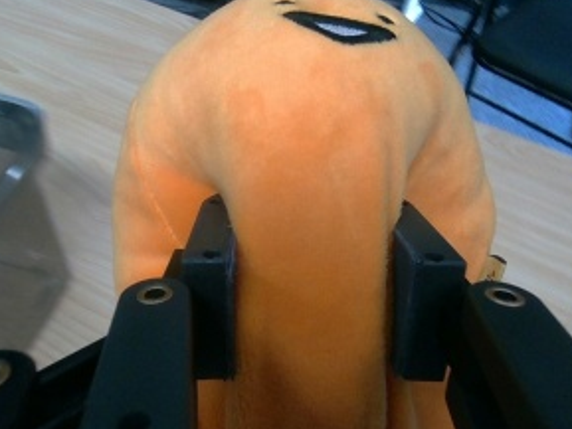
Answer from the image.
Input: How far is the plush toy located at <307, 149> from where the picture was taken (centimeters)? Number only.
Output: 8.3
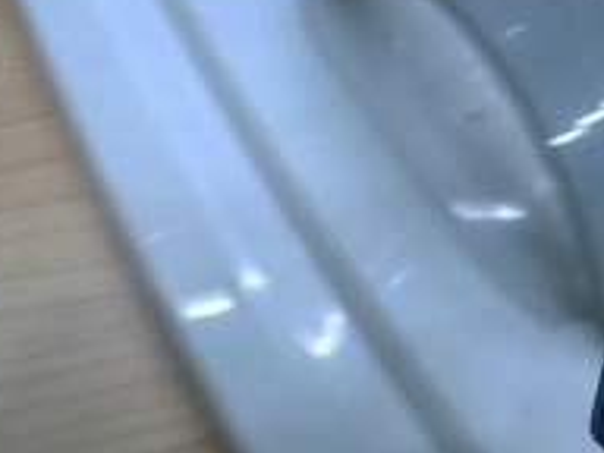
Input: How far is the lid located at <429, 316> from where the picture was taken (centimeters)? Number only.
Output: 14.9
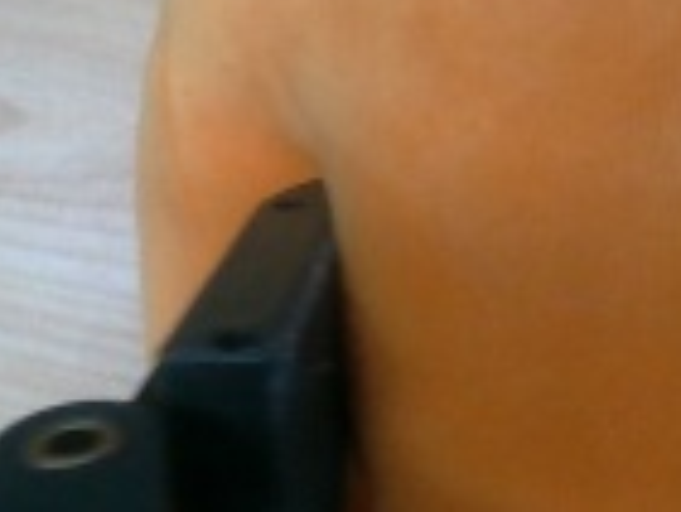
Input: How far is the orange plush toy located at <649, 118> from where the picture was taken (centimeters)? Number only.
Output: 8.3
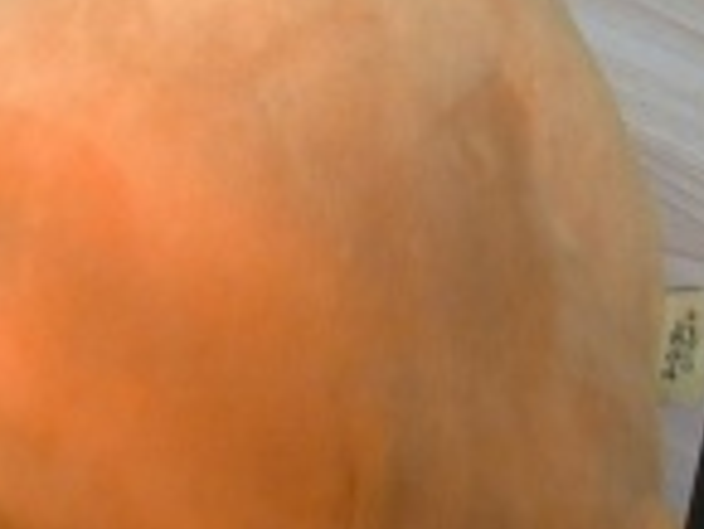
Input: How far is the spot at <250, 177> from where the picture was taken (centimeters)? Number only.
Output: 11.9
